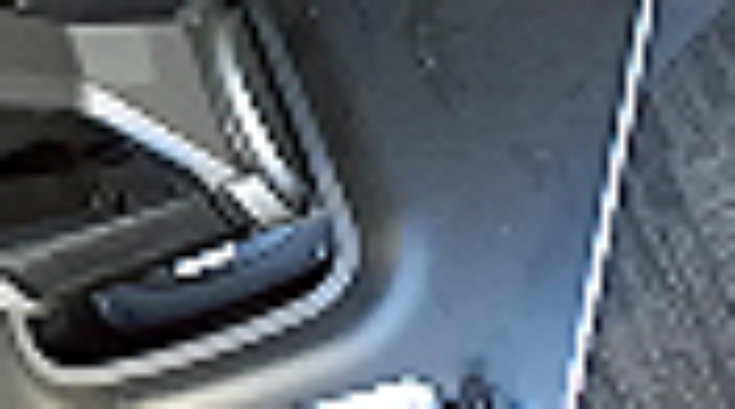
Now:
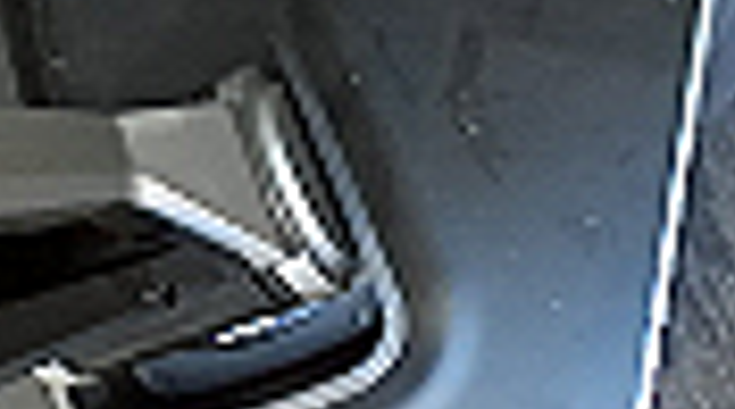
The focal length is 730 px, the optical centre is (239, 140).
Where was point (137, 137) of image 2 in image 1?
[87, 46]
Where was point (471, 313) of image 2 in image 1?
[422, 239]
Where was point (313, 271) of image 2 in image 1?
[270, 196]
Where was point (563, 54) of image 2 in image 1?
out of view
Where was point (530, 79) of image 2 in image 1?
[487, 12]
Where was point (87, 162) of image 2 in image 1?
[33, 63]
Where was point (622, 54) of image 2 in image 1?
out of view
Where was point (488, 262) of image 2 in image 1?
[441, 192]
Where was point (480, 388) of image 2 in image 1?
[429, 313]
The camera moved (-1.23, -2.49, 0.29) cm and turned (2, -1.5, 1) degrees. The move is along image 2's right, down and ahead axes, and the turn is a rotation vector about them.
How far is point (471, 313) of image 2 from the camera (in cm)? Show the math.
Same point in image 1: (422, 239)
Lens distortion: small
Corrected for the turn = (422, 239) rotated by (-2, 1.5, -1) degrees = (445, 262)
Parallax in y = 262 - 313 = -51 px
Pixels from centre = 262 - 140 = 122 px
Depth = (focal length * move down - pixels from centre * move ahead) / parallax = (730 * (-2.49) - 122 * 0.29) / (-51) = (-1817.7 - 35.38) / (-51) = -1853.08 / (-51) = 36.3 cm
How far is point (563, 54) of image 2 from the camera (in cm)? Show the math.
Same point in image 1: out of view, so can't triangulate
Depth by eye ≈ 37.4 cm
